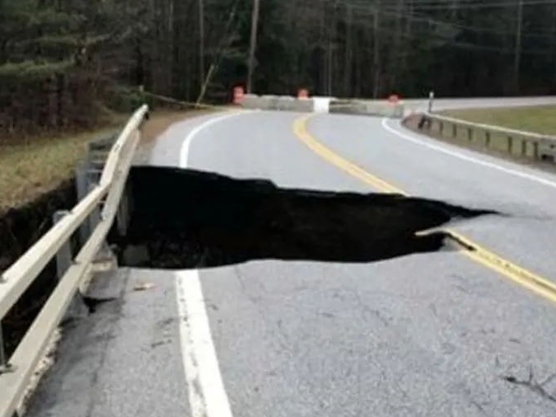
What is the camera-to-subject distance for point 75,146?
2330cm

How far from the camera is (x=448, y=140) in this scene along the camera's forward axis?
26.8m

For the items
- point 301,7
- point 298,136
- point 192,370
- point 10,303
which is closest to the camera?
point 10,303

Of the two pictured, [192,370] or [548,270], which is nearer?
[192,370]

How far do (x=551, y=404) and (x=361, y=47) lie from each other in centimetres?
6333

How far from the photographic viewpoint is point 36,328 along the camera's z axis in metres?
4.89

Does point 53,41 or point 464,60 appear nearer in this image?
point 53,41

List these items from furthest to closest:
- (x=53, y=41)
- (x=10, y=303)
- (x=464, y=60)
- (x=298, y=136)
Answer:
(x=464, y=60), (x=53, y=41), (x=298, y=136), (x=10, y=303)

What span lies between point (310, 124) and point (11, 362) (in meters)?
27.6

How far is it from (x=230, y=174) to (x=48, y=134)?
56.9 feet

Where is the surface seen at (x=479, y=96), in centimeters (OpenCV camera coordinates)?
(1685, -939, 7432)

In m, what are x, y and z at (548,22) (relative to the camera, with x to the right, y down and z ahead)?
(23.32, -15.98, 76.71)

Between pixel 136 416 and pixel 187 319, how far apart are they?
195 cm

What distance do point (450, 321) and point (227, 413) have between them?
2338 millimetres

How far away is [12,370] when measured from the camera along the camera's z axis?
13.3 feet

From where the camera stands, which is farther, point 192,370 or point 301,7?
point 301,7

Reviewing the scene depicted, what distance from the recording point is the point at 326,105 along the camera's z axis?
4395cm

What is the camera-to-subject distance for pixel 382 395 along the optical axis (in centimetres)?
481

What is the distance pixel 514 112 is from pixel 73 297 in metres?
47.3

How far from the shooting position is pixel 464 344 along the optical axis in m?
5.77

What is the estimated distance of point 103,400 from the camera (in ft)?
15.7

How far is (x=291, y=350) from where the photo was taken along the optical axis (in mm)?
5650

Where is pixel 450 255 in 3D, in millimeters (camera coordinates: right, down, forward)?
(1682, 463, 8666)
